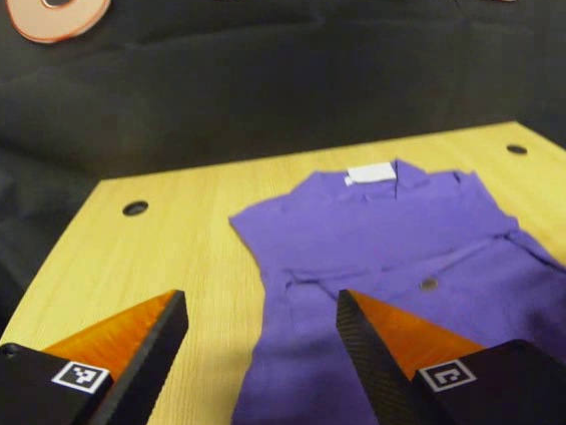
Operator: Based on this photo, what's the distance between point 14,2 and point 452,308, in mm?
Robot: 936 mm.
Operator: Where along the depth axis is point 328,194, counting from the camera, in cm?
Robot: 56.3 cm.
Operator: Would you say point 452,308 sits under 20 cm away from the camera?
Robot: No.
